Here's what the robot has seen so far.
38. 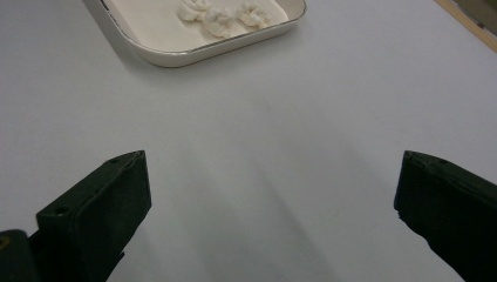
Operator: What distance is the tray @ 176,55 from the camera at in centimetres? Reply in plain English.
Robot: I'd say 15.0 centimetres.
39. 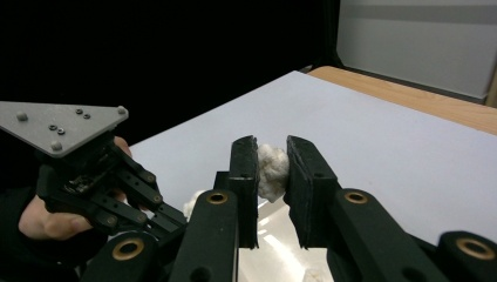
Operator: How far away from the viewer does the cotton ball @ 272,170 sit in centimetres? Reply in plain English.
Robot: Depth: 9.4 centimetres.
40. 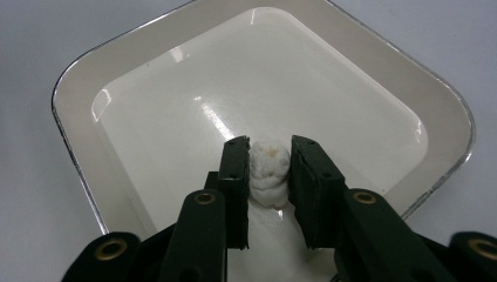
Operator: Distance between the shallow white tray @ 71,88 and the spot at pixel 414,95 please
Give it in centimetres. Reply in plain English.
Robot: That's roughly 16.9 centimetres.
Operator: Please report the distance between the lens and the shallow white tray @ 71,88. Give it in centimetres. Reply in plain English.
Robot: The depth is 12.7 centimetres.
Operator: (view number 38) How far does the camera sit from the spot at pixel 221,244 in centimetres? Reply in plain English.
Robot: 12.4 centimetres, roughly.
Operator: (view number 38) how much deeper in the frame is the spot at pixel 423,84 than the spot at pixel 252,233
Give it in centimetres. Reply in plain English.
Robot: The spot at pixel 423,84 is 10.1 centimetres farther back.
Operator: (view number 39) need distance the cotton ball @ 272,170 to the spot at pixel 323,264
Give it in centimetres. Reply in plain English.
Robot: Around 20.2 centimetres.
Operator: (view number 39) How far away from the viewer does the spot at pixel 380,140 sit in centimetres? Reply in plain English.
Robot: 37.5 centimetres from the camera.
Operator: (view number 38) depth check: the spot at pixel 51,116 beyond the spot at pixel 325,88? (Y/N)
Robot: N
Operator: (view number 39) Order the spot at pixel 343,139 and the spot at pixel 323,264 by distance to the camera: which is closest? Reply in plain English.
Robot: The spot at pixel 323,264.
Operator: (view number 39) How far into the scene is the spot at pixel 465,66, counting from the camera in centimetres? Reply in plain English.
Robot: That's 126.0 centimetres.
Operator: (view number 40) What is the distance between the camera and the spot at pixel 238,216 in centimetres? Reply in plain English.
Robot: About 7.3 centimetres.
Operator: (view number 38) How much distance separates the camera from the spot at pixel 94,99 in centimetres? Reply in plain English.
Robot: Roughly 14.3 centimetres from the viewpoint.
